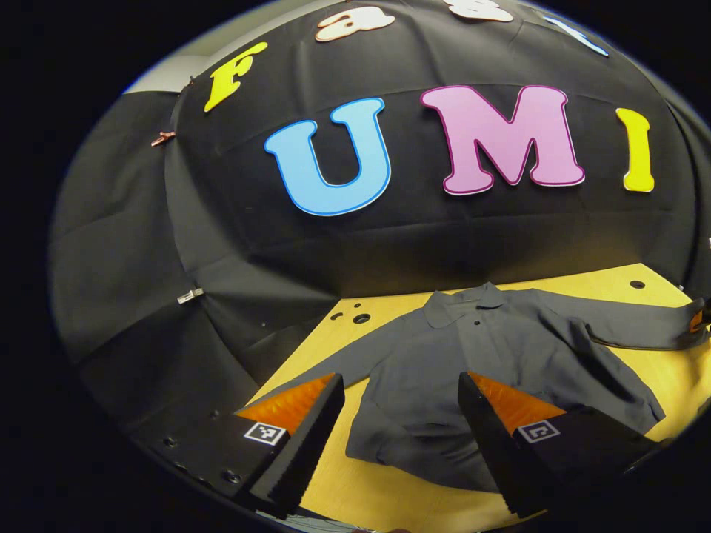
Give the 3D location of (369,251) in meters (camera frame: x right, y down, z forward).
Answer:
(0.037, -0.048, 0.652)

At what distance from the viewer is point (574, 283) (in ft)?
1.49

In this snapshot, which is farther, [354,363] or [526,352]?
[354,363]

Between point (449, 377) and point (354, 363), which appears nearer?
point (449, 377)

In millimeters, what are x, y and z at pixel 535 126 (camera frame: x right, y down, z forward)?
(355, -346, 304)

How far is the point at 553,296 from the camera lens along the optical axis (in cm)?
42.1

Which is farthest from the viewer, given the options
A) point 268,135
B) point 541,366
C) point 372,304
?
point 372,304

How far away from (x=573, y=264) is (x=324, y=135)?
0.78 m

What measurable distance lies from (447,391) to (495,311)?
0.934ft

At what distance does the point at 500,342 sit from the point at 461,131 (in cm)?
51.1

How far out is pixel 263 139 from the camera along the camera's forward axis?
55.1 centimetres

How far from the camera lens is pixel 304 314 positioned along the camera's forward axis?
874 millimetres

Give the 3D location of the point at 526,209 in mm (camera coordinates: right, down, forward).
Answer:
(388, -156, 431)

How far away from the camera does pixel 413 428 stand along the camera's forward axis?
264 millimetres

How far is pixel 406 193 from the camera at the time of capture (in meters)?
0.51

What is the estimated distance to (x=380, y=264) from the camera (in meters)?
0.68

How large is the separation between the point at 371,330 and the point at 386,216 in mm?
342

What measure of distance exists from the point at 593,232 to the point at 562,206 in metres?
0.13

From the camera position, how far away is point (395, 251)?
628 mm

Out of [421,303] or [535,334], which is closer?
[535,334]

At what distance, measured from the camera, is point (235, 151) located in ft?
1.95

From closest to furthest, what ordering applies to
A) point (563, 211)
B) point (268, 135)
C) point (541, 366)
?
1. point (541, 366)
2. point (563, 211)
3. point (268, 135)

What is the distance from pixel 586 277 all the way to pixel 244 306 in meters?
1.15
